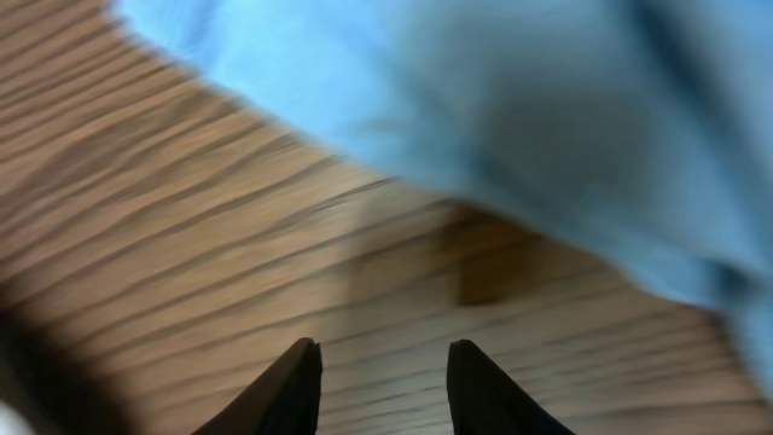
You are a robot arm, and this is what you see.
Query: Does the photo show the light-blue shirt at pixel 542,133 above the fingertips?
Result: Yes.
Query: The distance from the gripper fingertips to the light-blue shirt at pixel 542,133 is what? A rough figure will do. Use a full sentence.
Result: Measured from the fingertips, the light-blue shirt at pixel 542,133 is 0.07 m away.
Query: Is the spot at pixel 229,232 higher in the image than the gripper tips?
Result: Yes.
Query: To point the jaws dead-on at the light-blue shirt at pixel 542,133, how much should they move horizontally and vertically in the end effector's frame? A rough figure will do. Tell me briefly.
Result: Go 0.04 m right and 0.05 m up.
